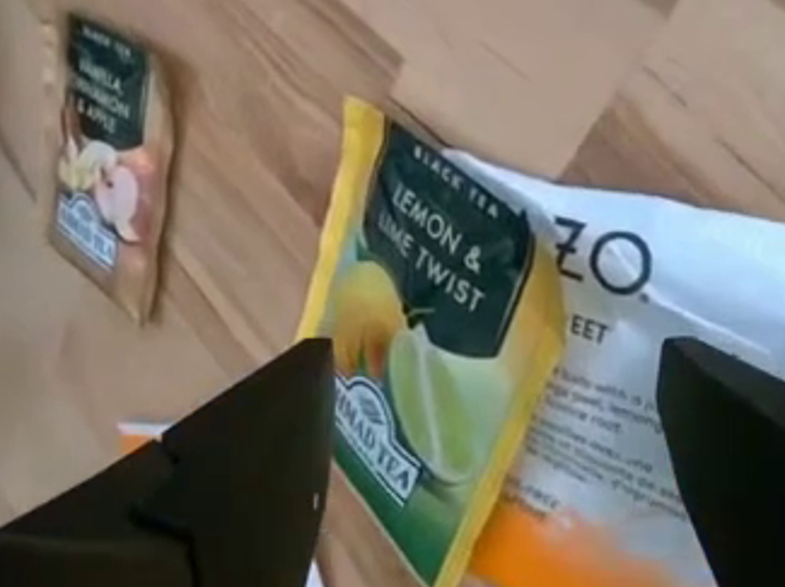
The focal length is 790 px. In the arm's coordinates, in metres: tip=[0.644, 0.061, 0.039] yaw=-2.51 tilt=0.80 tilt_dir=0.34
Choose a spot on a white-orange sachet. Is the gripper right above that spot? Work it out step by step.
White-orange sachet: at (607, 426)
Going straight down, the gripper lands at: (612, 335)
Offset right in the image ≈ 0.000 m
Offset up in the image ≈ -0.015 m
Image right, in the arm's axes = (cos(yaw), sin(yaw)) = (cos(-2.51), sin(-2.51)) = (-0.807, -0.590)
Image up, in the arm's axes = (-sin(yaw), cos(yaw)) = (0.590, -0.807)
Move = offset right × image right + offset up × image up = 0.000 × (-0.807, -0.590) + (-0.015) × (0.590, -0.807) = (-0.009, 0.012) m
Target = tip + move = (0.644, 0.061) + (-0.009, 0.012) = (0.635, 0.073) m
Length of the move = √((-0.009)² + 0.012²) = 0.015 m
Lined up (within 0.02 m)? 0.015 < 0.02, so yes
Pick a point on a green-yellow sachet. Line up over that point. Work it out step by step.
Green-yellow sachet: at (428, 373)
Going straight down, the gripper lands at: (612, 335)
Offset right in the image ≈ -0.034 m
Offset up in the image ≈ -0.012 m
Image right, in the arm's axes = (cos(yaw), sin(yaw)) = (cos(-2.51), sin(-2.51)) = (-0.807, -0.590)
Image up, in the arm's axes = (-sin(yaw), cos(yaw)) = (0.590, -0.807)
Move = offset right × image right + offset up × image up = -0.034 × (-0.807, -0.590) + (-0.012) × (0.590, -0.807) = (0.020, 0.030) m
Target = tip + move = (0.644, 0.061) + (0.020, 0.030) = (0.664, 0.091) m
Length of the move = √(0.020² + 0.030²) = 0.036 m
Lined up to begin with (within 0.02 m)? 0.036 ≥ 0.02, so no
